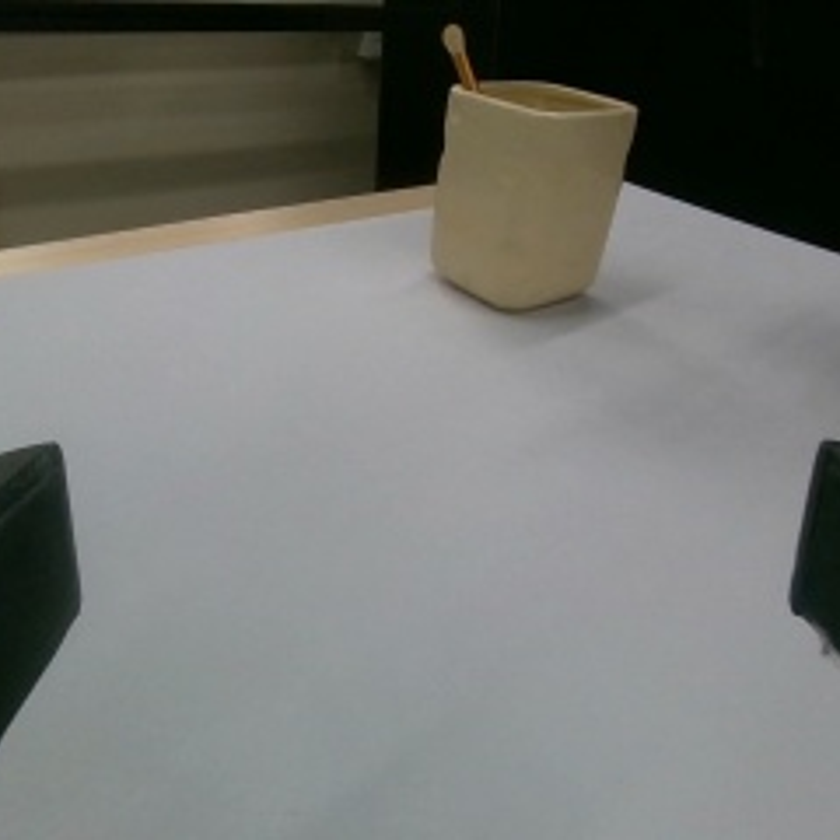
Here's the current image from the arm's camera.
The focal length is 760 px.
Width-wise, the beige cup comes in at 9.7 cm.
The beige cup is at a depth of 37.6 cm.
